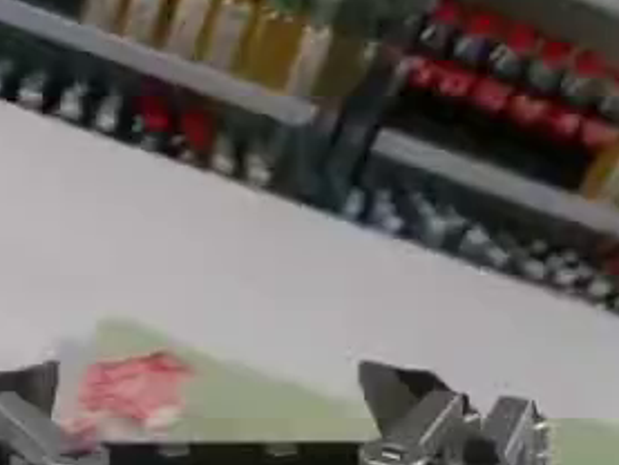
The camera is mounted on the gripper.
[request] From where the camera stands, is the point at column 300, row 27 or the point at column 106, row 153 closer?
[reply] the point at column 106, row 153
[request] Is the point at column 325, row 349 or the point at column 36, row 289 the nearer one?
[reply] the point at column 36, row 289
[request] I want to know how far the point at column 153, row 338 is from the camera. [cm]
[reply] about 34.5 cm
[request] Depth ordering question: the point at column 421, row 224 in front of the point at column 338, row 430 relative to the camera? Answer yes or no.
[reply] no
